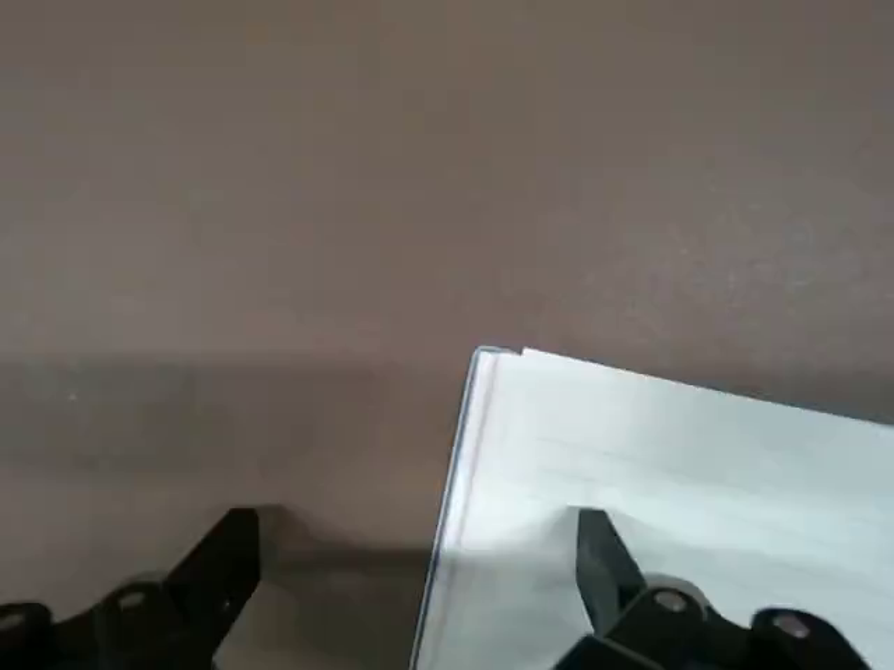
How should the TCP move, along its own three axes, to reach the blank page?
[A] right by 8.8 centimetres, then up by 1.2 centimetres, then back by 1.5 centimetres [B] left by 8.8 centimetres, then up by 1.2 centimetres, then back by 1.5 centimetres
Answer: [A]
